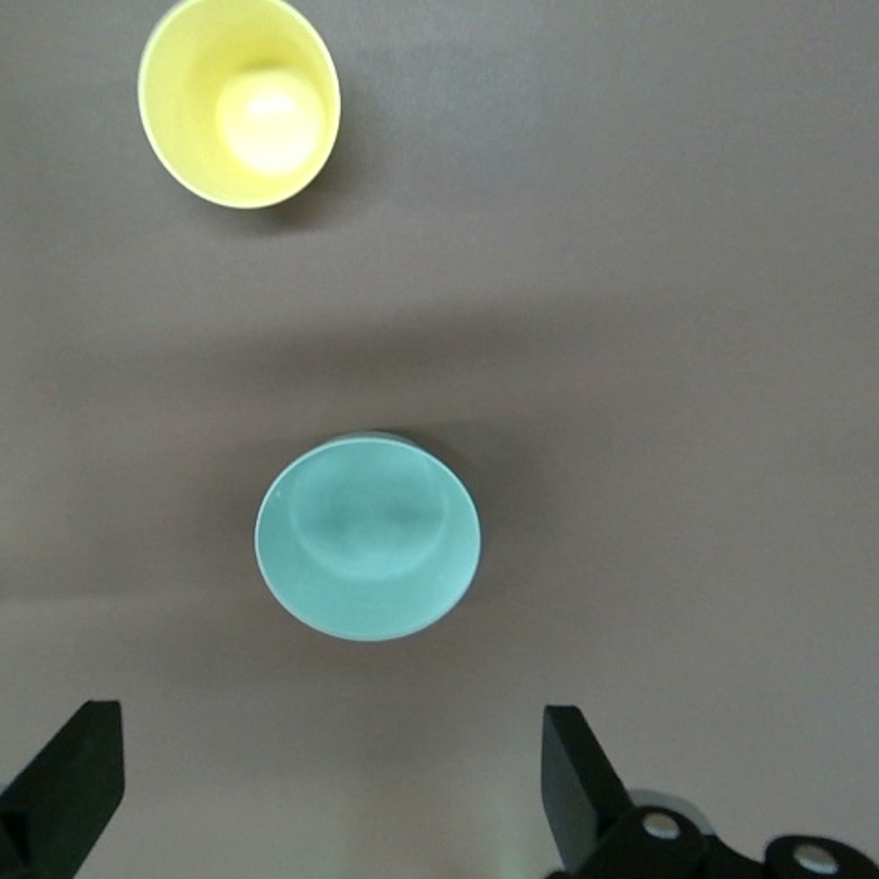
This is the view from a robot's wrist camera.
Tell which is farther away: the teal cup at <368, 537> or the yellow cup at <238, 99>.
teal cup
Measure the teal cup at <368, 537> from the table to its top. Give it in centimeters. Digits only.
3
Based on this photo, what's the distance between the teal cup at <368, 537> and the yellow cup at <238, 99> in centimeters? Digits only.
24
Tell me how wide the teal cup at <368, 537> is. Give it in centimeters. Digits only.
13
